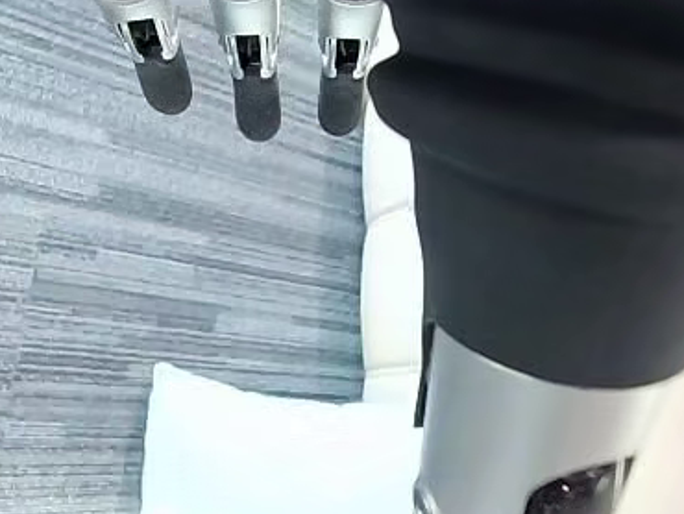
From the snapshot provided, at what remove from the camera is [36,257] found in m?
0.548

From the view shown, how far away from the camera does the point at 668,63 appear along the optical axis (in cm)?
4.7

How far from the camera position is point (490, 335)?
64 millimetres

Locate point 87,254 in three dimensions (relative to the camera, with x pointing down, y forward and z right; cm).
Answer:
(-0.5, 57.3, -25.3)

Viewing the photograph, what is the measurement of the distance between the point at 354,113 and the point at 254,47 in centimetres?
3.7

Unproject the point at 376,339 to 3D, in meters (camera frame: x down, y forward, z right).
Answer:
(0.101, 0.708, 0.043)

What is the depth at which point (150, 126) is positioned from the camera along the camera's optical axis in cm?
62.7

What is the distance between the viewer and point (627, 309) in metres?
0.056

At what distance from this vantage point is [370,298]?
2.385 feet

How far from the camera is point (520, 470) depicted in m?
0.069

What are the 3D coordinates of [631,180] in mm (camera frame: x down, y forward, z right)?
(-7, 49, 26)

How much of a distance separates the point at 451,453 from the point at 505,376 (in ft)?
0.055

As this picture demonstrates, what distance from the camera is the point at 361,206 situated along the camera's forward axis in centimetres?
77.1

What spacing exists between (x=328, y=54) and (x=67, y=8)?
569 millimetres

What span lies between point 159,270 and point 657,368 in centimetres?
59.6

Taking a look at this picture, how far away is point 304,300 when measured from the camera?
70.7cm

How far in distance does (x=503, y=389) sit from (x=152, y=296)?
0.579 meters
